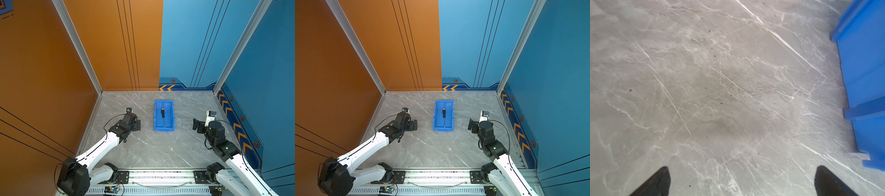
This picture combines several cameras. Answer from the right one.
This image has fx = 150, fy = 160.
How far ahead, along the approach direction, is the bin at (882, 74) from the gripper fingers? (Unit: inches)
4.1 inches
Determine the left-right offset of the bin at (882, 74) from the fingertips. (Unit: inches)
6.5 inches to the right
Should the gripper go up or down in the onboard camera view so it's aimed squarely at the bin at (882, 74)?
up
